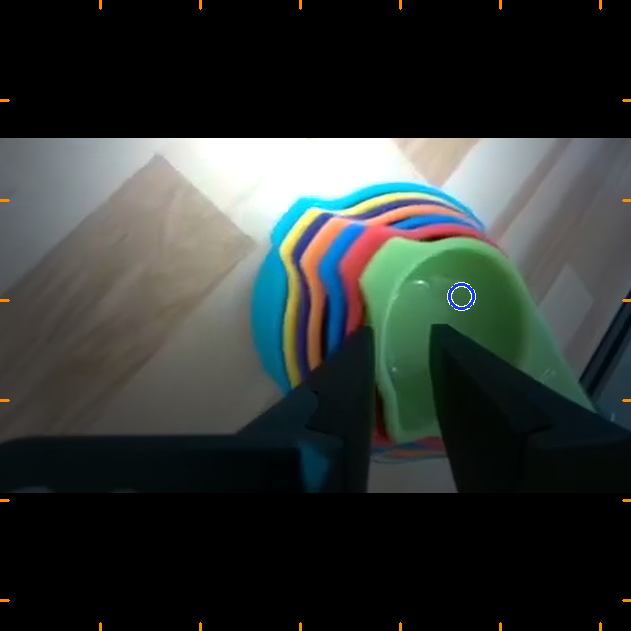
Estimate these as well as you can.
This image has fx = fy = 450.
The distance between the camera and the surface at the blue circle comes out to 13.8 centimeters.
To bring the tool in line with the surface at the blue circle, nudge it right.
